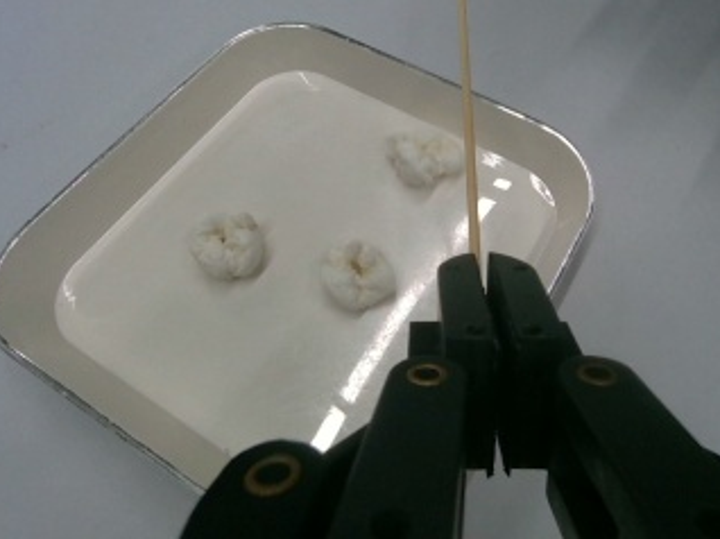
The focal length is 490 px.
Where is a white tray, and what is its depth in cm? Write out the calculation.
Position in the image: (216, 365)
Endpoints: (119, 429), (383, 56)
Size in pixels = sqrt((383 - 119)**2 + (429 - 56)**2) = 457 px
Actual size ~ 15.0 cm
Depth = focal length * actual size / size in pixels = 490 * 15.0 / 457 = 16.1 cm
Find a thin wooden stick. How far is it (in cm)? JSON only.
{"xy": [465, 28], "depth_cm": 21.4}
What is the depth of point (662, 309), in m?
0.163
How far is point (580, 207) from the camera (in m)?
0.163
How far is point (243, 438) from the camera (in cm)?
14.2
